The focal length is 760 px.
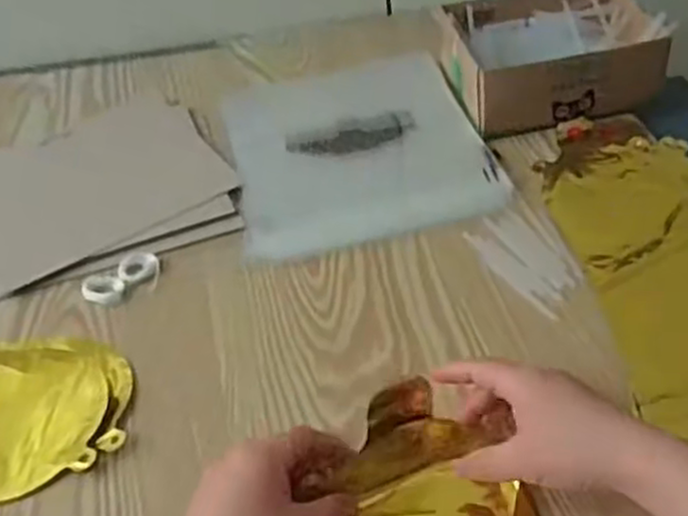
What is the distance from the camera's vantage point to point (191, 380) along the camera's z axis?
0.52m

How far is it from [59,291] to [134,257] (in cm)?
5.5

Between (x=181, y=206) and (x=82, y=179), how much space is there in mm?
89

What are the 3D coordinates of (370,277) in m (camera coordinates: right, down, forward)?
(0.024, 0.015, 0.570)

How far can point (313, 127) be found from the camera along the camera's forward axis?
2.298 ft

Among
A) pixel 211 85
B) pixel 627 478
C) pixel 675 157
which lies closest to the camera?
pixel 627 478

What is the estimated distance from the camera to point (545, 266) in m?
0.55

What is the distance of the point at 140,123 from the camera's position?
0.72m

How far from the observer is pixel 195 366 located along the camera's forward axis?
53.2 centimetres

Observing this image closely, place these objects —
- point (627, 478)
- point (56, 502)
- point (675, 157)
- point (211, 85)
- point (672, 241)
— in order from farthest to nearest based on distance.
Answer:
point (211, 85), point (675, 157), point (672, 241), point (56, 502), point (627, 478)

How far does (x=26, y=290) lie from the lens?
0.60 m

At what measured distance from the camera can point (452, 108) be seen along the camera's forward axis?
70.1 centimetres

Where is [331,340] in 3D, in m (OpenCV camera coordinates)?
(-0.005, 0.057, 0.534)

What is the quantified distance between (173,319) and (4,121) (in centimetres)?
31.3

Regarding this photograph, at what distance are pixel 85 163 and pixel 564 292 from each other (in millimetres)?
413

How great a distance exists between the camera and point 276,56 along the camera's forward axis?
31.89 inches

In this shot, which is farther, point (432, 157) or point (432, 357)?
point (432, 157)

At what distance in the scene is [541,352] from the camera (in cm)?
50.0

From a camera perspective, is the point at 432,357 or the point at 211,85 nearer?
the point at 432,357

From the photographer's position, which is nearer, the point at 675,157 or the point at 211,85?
the point at 675,157

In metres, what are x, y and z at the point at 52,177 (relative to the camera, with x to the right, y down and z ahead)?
(-0.229, -0.065, 0.681)

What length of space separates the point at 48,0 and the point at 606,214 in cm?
58.6

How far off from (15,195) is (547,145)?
43.6cm
